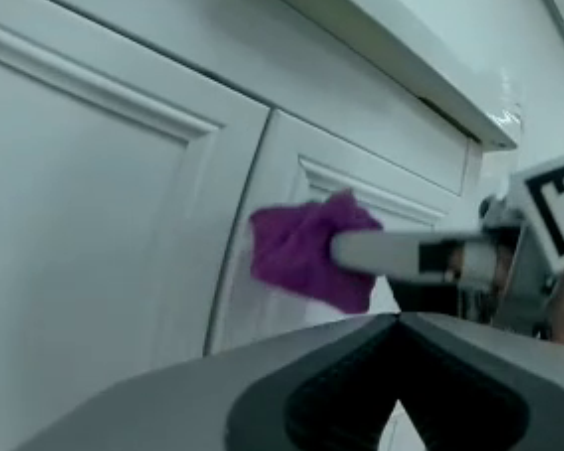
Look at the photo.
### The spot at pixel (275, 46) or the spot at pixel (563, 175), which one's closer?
the spot at pixel (563, 175)

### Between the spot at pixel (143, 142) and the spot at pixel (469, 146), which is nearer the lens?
the spot at pixel (143, 142)

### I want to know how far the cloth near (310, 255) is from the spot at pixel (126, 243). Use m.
0.127 m

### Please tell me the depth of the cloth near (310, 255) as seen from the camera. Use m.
0.197 m

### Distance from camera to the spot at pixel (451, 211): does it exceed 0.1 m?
yes

